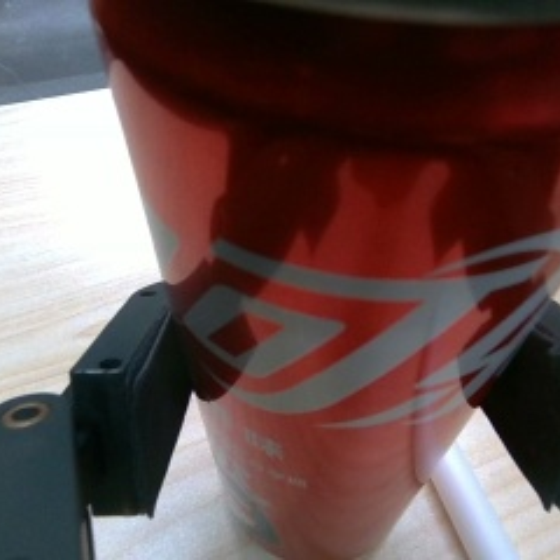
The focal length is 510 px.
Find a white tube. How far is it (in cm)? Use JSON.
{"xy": [474, 519], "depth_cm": 14.3}
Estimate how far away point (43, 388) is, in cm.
17.0
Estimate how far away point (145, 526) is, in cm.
14.5
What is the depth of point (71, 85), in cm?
147.1
